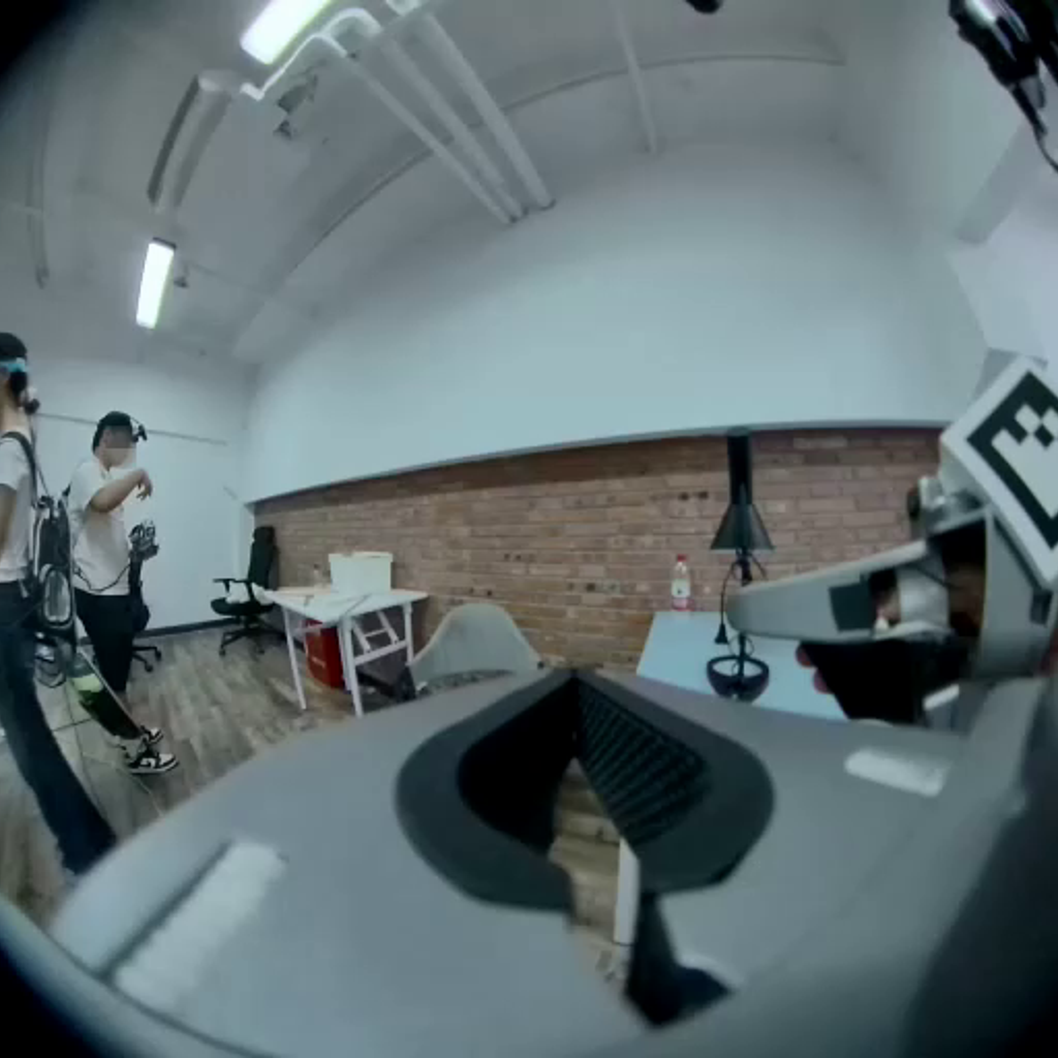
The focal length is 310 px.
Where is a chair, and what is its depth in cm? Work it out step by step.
Location: (470, 641)
Edges: (418, 654), (522, 634)
Size in the image = sqrt((522 - 418)**2 + (654 - 634)**2) = 106 px
Actual size ~ 40.9 cm
Distance from the camera = focal length * actual size / size in the image = 310 * 40.9 / 106 = 119.6 cm
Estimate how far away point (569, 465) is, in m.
1.322
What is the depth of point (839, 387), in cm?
81.8
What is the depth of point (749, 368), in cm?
93.4
